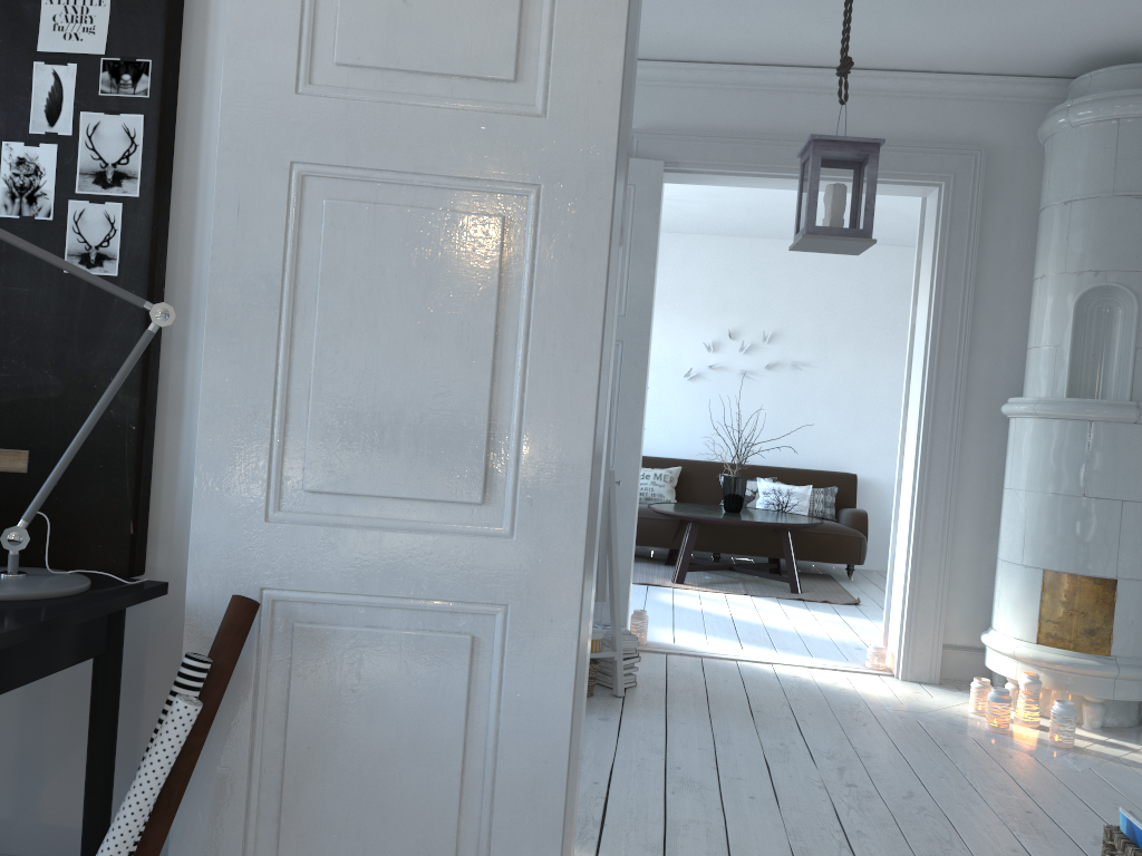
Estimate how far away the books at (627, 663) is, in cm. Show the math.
Endpoints: (590, 661), (640, 657)
True size ≈ 20.9 cm
Size in pixels = √((640 - 590)² + (661 - 657)²) = 50 px
Focal length ≈ 990 px
Distance from the camera = focal length · true size / size in pixels = 990 · 20.9 / 50 = 413.8 cm
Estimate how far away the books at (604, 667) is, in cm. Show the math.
Endpoints: (590, 667), (638, 670)
True size ≈ 20.2 cm
Size in pixels = √((638 - 590)² + (670 - 667)²) = 48 px
Distance from the camera = focal length · true size / size in pixels = 990 · 20.2 / 48 = 416.6 cm
